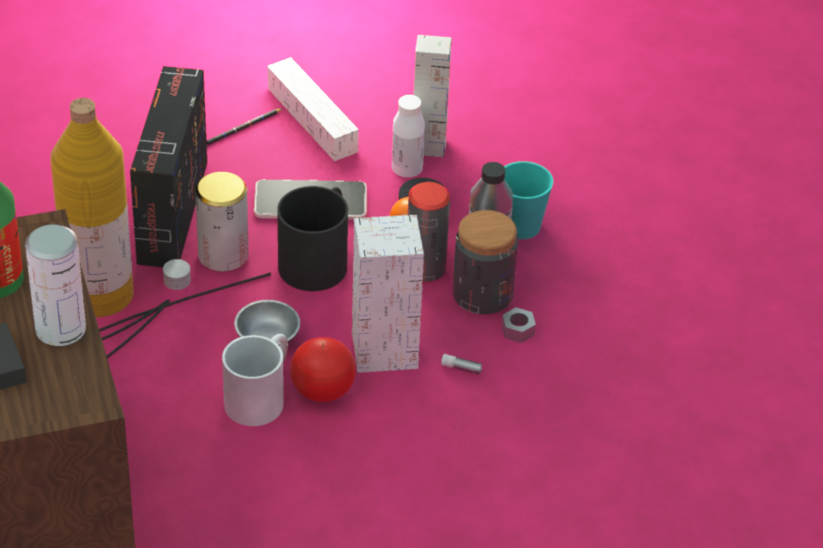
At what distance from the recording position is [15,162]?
10.050 ft

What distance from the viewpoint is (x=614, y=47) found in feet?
10.80

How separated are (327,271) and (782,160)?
68.4 cm

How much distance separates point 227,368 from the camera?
2.68 metres

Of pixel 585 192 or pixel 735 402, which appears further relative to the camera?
pixel 585 192

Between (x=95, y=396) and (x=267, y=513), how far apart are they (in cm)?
37.0

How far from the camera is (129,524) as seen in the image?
7.951 feet

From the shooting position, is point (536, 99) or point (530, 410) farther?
point (536, 99)

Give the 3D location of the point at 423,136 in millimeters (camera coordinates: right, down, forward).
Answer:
(17, -186, 3038)

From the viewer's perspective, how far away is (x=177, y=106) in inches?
114.34

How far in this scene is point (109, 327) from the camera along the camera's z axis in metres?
2.84

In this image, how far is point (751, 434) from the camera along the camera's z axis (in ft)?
8.99

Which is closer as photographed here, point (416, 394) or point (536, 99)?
point (416, 394)

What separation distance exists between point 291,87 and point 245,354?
1.758 feet

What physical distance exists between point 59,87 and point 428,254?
2.129 ft

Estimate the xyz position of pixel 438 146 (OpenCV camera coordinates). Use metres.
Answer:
(0.037, -0.175, 3.086)

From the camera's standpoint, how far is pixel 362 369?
2792mm
